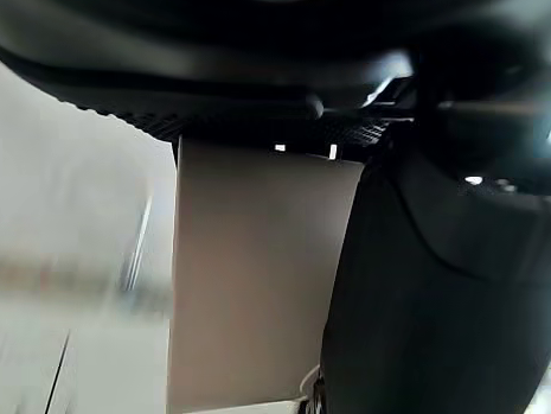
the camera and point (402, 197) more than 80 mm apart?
No
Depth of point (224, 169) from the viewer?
I'd say 95 mm.
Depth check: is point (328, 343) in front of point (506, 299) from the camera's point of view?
No
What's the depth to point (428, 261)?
It's roughly 62 mm from the lens.
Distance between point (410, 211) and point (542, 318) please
About 29 mm, straight-line.
